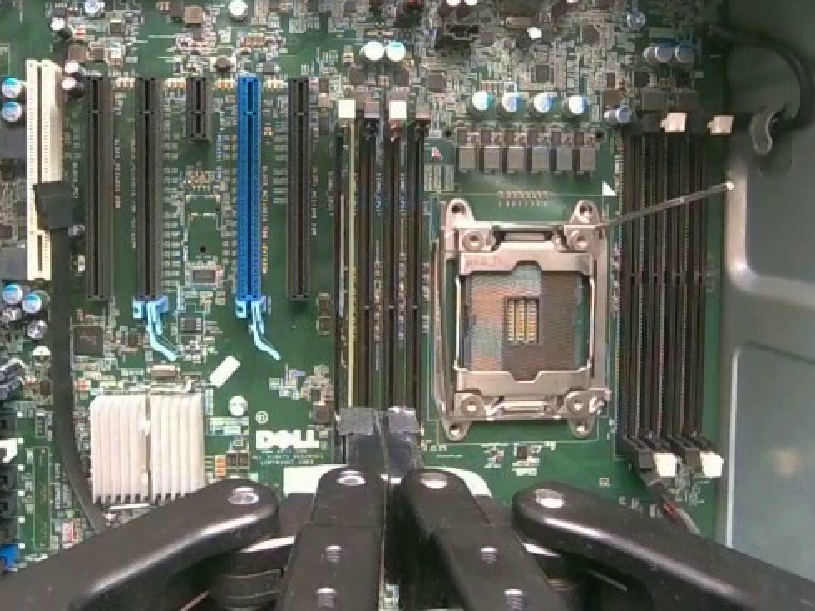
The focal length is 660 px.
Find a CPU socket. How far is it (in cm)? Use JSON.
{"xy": [521, 287], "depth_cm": 27.9}
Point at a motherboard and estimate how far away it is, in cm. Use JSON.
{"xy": [346, 190], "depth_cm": 26.7}
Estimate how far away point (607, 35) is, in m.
0.283
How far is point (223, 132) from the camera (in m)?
0.273
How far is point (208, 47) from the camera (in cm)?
27.1
